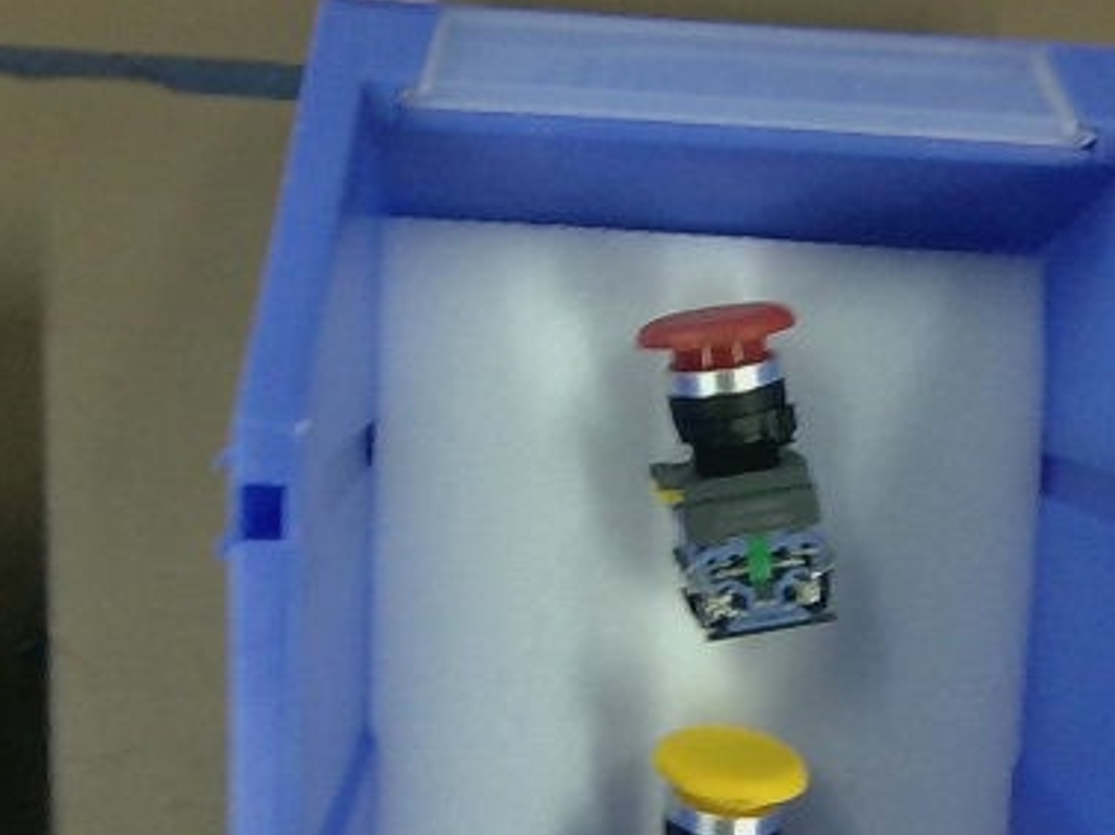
Query: What's the actual width across the yellow button seen at <730, 771>? Answer in cm. No need to be exact. Just the number.
Result: 4
Query: How far does the camera sit from the yellow button seen at <730, 771>? Answer in cm. No need to be exact. Just the number.
Result: 34
